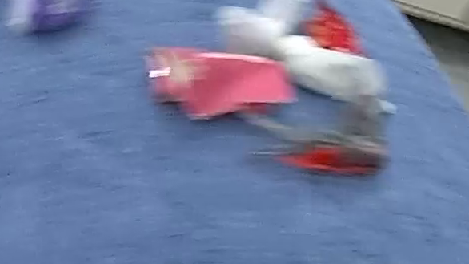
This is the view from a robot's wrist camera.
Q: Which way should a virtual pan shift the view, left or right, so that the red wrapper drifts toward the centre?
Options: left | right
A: right
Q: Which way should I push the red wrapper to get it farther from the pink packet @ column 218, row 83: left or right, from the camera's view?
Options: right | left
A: right
